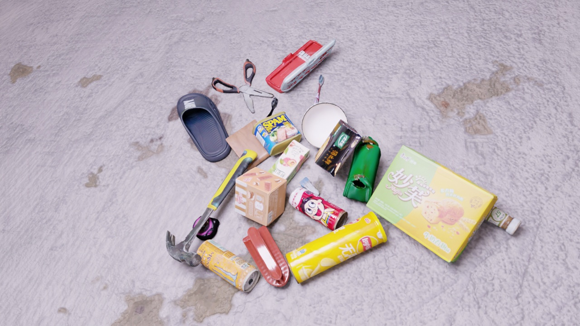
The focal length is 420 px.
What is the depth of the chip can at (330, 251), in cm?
89.2
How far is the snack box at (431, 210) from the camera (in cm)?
86.4
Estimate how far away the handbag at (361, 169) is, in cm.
94.7
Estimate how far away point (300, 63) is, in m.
1.158
